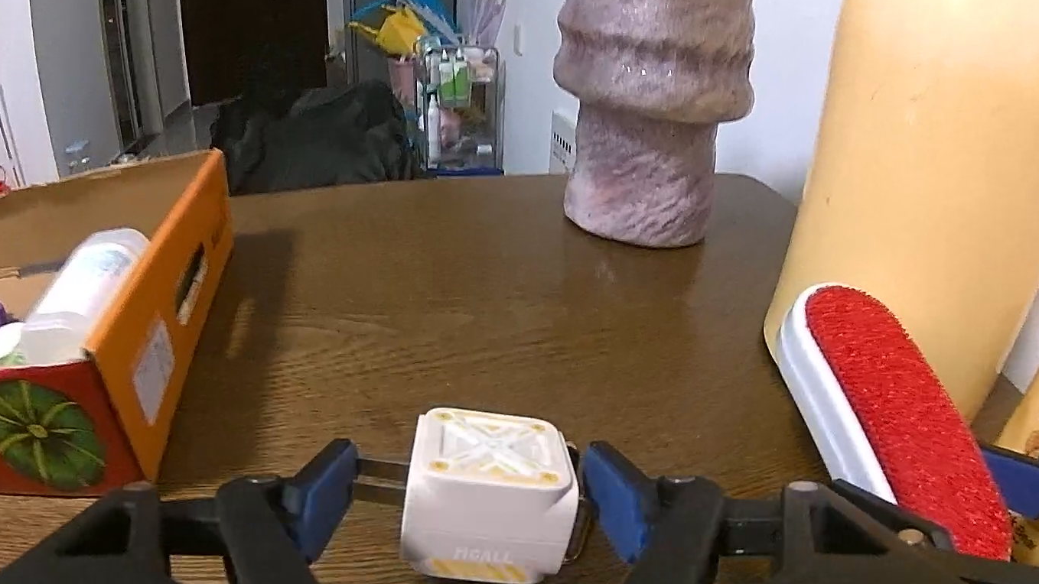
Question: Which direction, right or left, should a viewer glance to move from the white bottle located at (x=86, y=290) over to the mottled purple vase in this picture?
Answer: right

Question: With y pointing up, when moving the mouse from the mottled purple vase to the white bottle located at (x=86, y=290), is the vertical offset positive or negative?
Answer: negative

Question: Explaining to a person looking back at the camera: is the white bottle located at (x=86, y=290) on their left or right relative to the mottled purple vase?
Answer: right

